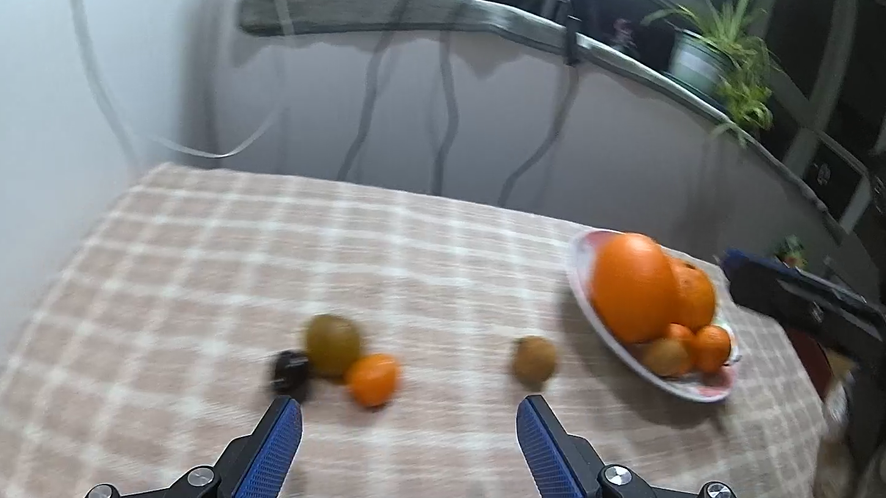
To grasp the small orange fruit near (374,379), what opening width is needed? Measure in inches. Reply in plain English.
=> The width of the small orange fruit near (374,379) is 1.2 inches.
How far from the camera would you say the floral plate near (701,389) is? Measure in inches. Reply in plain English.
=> The camera is separated from the floral plate near (701,389) by 7.9 inches.
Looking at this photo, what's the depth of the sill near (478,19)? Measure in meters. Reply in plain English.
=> The distance from the camera to the sill near (478,19) is 0.344 meters.
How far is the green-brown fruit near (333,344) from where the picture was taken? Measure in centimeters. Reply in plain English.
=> The distance between the lens and the green-brown fruit near (333,344) is 18.3 centimeters.
